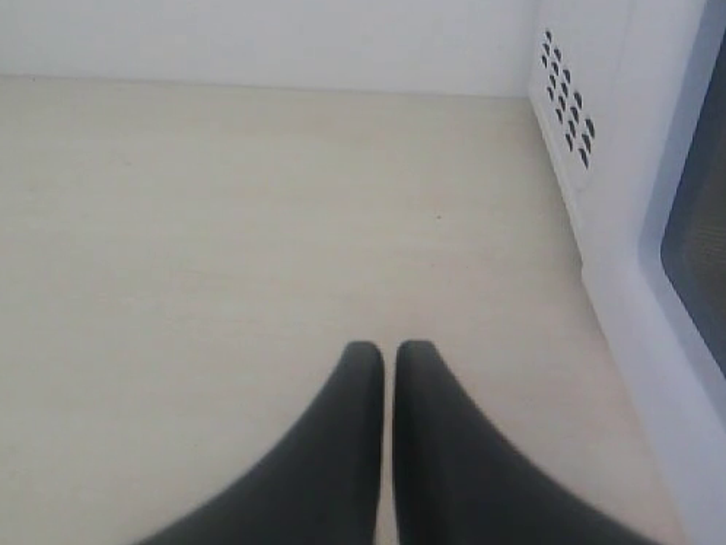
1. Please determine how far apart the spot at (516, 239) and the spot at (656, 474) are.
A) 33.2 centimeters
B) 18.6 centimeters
B)
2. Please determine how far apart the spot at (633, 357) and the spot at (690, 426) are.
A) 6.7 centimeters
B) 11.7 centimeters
A)
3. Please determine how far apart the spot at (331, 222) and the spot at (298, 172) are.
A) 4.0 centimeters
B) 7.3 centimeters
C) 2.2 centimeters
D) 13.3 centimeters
B)
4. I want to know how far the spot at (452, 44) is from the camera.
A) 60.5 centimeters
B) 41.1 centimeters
A)
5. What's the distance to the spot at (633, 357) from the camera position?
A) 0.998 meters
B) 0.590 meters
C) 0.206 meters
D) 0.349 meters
D)
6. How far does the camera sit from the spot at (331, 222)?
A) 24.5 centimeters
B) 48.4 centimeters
B)
